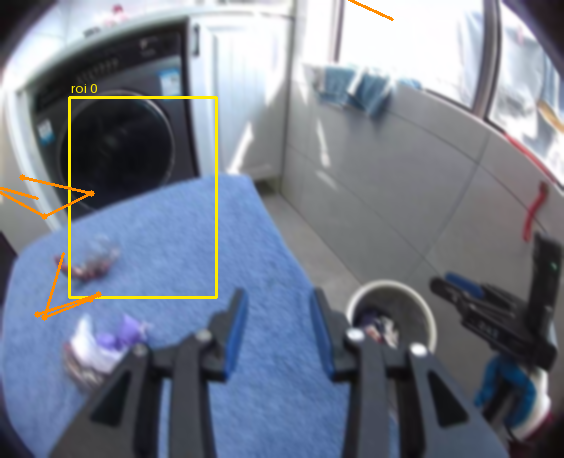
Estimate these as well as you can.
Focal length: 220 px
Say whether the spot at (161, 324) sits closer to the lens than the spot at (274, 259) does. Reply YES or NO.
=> YES.
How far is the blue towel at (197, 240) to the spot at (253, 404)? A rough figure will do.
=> 214 mm.
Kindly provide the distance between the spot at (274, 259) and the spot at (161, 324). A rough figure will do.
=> 155 mm.
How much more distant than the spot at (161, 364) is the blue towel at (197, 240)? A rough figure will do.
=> 218 mm.
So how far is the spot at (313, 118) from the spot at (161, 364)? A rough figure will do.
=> 833 mm.
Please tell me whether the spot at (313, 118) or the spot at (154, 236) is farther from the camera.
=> The spot at (313, 118).
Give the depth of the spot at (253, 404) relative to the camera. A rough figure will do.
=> 151 mm.
